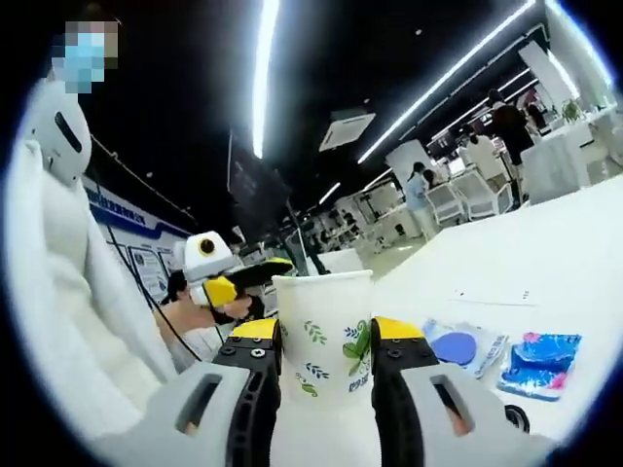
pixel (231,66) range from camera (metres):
1.36
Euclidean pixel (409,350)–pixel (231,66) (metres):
2.23
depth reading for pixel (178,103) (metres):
1.42
